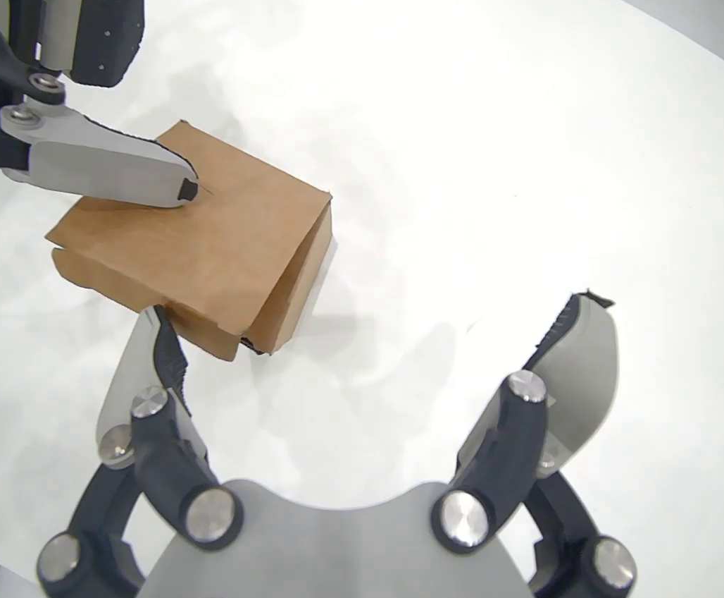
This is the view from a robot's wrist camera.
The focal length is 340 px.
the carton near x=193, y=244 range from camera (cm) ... 12.2
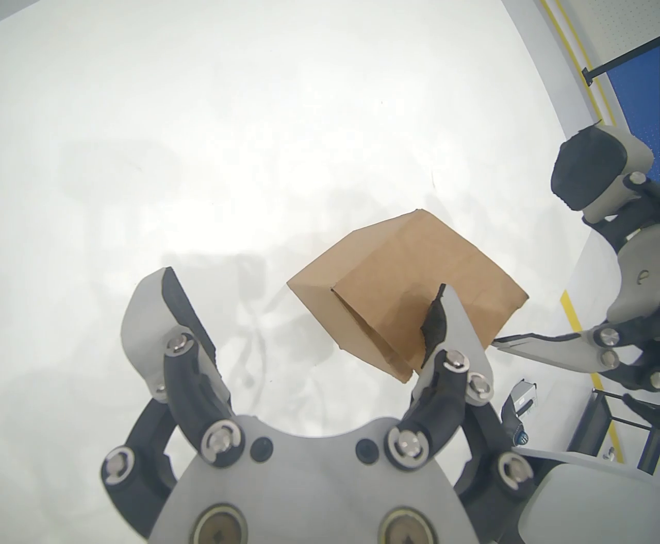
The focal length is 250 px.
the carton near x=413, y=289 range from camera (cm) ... 12.9
